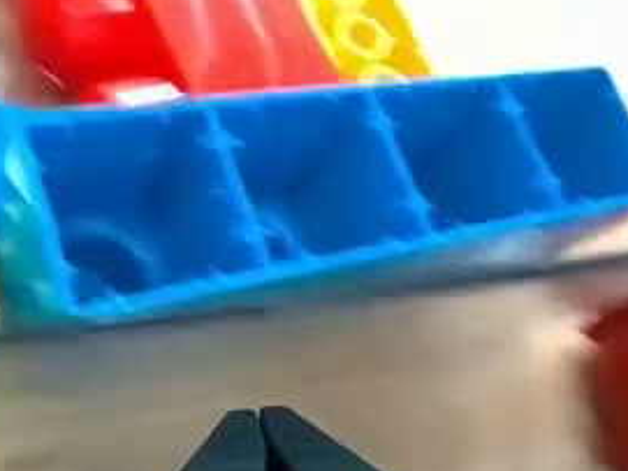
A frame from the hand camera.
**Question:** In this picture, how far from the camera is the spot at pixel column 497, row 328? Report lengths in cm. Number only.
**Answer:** 22.2

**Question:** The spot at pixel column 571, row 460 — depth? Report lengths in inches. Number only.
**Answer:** 8.4

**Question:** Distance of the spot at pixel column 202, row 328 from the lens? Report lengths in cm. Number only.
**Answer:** 17.8

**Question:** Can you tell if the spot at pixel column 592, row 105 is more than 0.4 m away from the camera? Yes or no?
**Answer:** no

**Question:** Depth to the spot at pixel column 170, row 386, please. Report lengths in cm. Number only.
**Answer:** 16.7

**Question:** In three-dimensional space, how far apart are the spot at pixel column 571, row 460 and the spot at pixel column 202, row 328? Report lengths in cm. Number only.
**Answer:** 11.0

